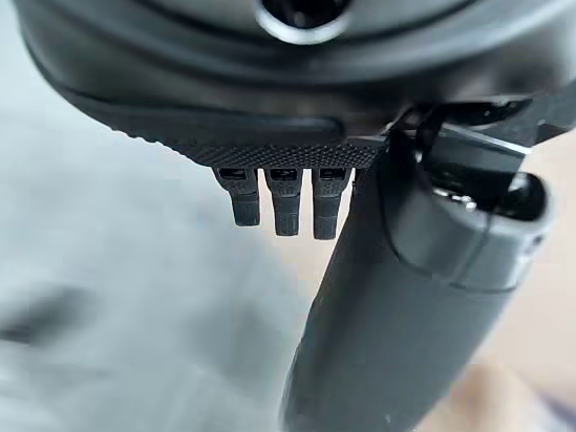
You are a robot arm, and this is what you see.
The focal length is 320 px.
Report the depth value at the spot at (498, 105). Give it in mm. 52
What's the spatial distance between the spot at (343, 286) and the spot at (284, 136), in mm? 32
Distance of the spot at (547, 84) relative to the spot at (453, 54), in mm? 17
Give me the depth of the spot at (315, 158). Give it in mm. 92
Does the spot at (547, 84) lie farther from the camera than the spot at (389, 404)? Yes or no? No
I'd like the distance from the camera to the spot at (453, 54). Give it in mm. 42
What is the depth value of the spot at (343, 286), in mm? 63
